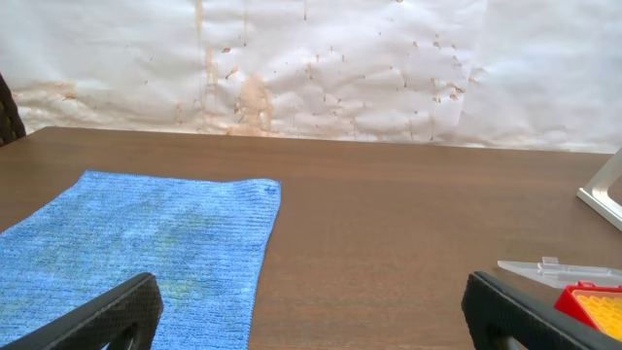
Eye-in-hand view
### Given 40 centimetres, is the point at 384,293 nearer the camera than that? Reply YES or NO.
YES.

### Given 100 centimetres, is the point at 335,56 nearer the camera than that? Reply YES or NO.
YES.

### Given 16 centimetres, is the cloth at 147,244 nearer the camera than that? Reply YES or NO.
NO.

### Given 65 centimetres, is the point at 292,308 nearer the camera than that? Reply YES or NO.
YES.

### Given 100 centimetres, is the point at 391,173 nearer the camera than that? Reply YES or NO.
YES.

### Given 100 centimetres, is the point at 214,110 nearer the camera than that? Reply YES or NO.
YES.

